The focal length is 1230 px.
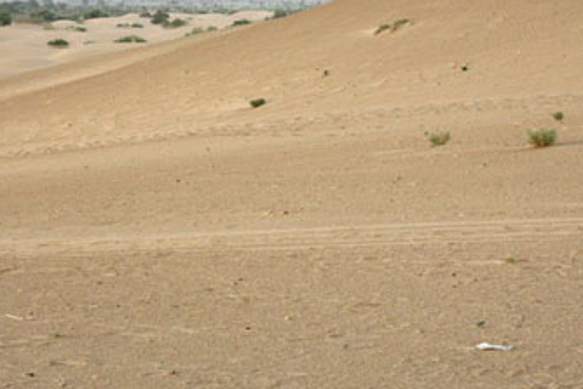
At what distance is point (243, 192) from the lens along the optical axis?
15.9 meters

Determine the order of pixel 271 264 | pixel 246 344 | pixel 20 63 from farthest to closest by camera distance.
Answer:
pixel 20 63
pixel 271 264
pixel 246 344

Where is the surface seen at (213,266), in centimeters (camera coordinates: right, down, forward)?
(-73, 66, 1156)

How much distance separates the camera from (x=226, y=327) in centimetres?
934

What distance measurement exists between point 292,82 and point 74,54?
2938 centimetres

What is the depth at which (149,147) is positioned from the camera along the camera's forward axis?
21749mm

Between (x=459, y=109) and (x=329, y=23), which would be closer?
(x=459, y=109)

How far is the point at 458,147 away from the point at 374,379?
424 inches

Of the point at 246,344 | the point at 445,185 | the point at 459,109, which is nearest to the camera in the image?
the point at 246,344

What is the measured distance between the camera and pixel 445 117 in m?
22.0

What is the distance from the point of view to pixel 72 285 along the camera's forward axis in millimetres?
10885

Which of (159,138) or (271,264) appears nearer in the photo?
(271,264)

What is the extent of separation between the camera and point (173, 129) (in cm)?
2479

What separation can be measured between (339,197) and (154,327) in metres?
6.11

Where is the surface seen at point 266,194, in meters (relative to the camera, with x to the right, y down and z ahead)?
(-0.32, 0.00, 15.70)

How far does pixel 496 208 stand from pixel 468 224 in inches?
36.8

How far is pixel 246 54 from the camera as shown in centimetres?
3468

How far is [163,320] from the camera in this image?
960 centimetres

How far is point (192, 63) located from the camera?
34.6 meters

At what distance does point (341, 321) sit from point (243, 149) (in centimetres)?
1074

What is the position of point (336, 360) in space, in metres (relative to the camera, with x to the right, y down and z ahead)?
(0.30, 1.11, 8.41)

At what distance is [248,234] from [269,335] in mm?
4085

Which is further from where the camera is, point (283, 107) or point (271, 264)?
point (283, 107)
